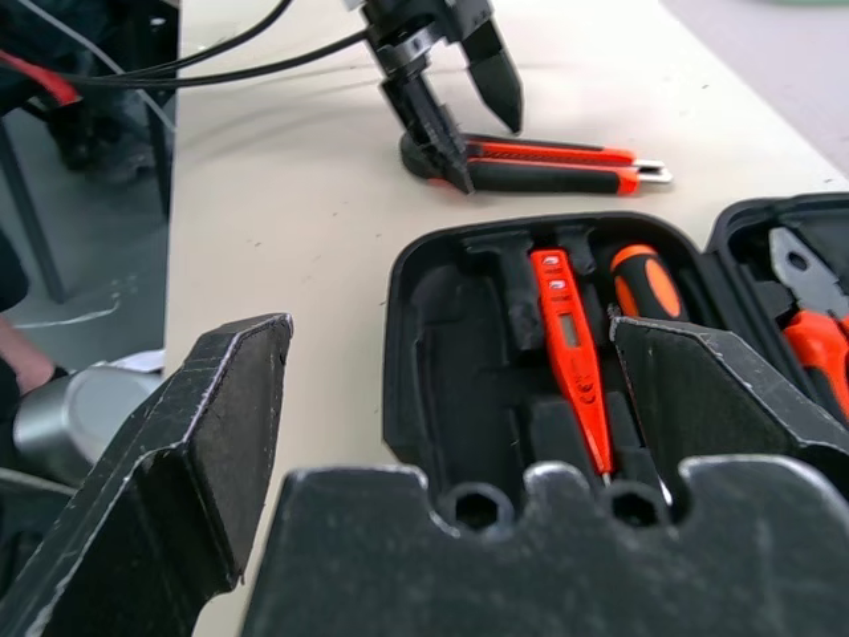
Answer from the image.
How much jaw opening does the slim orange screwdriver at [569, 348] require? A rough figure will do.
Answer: 2 cm
